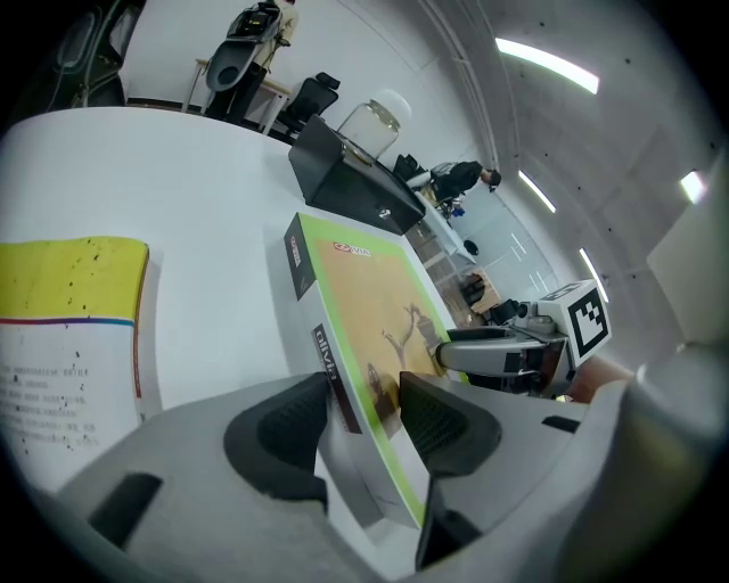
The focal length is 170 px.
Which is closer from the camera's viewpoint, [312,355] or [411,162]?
[312,355]

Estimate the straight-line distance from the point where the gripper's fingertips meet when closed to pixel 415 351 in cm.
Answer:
4.6

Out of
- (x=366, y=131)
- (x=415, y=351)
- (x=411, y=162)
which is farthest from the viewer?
(x=411, y=162)

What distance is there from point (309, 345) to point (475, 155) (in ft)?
18.55

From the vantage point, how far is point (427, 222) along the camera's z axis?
1.64m

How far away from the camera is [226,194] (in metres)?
0.12

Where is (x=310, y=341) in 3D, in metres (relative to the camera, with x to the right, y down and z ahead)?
(-0.038, 0.036, 0.116)

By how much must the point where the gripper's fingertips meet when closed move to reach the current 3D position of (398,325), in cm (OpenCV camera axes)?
(2.0, -2.5, 2.9)

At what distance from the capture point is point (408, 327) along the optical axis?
0.15 m

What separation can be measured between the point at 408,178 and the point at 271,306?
3574mm

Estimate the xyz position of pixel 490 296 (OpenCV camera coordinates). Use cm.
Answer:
(288.6, 14.3, 342.0)

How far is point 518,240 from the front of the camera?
3.60 m

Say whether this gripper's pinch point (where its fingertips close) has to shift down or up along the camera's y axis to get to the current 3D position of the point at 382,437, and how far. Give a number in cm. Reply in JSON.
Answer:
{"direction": "down", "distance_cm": 2.9}

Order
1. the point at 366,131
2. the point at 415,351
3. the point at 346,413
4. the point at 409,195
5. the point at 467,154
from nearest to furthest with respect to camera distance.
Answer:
the point at 346,413 < the point at 415,351 < the point at 366,131 < the point at 409,195 < the point at 467,154

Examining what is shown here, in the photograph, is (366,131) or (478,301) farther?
(478,301)

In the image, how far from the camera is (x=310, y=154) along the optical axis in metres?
0.19

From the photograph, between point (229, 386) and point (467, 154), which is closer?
point (229, 386)

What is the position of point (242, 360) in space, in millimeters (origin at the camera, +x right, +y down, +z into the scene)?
(-69, 40, 82)

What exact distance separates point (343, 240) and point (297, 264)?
0.130 feet

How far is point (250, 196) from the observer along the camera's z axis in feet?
0.47

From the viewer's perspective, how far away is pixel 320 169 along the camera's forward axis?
175 millimetres

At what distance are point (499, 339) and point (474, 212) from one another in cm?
578.1

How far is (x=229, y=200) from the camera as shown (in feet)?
0.41

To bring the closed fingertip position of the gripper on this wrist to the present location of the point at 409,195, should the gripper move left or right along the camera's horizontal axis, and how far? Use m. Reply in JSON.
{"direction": "right", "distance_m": 0.092}

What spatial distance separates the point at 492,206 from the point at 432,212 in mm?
4200

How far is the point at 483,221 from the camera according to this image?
420.2cm

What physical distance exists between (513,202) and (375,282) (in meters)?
5.97
